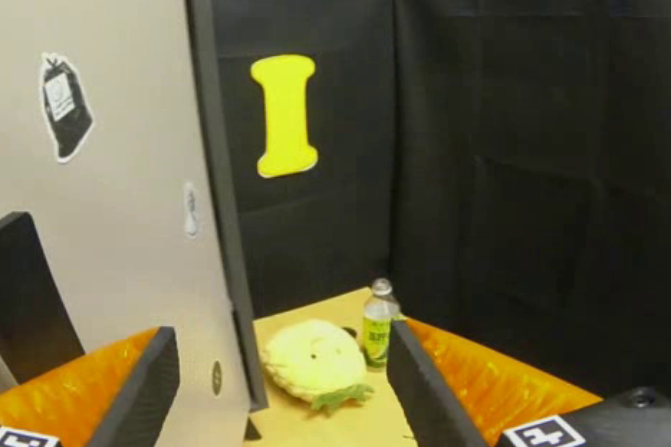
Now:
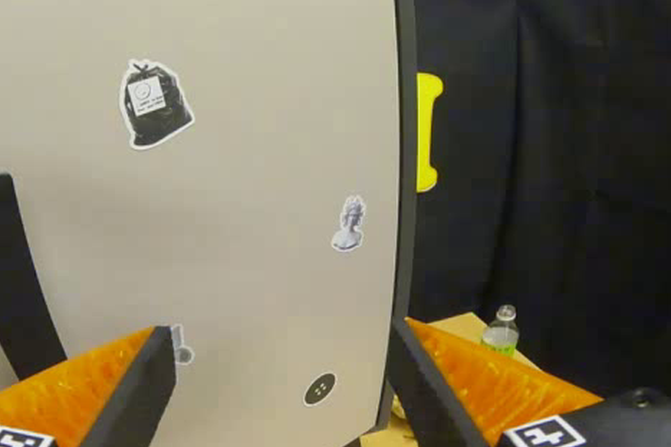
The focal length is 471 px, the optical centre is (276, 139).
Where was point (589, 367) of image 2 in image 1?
[504, 336]
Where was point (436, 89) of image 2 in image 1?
[307, 70]
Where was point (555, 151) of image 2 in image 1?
[436, 122]
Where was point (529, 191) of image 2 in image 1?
[415, 163]
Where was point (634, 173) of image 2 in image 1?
[516, 138]
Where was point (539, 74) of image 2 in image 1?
[415, 48]
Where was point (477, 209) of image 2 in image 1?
[364, 185]
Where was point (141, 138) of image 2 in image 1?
moved
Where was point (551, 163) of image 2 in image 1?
[433, 134]
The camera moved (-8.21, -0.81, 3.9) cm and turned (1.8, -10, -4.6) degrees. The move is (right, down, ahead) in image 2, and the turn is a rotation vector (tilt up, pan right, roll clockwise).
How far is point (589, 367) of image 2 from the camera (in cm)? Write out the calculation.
Match in image 1: (504, 336)
Lens distortion: too large to triangulate
Depth ≈ 82.7 cm
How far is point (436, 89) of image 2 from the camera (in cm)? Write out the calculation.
Match in image 1: (307, 70)
Lens distortion: too large to triangulate
Depth ≈ 98.9 cm
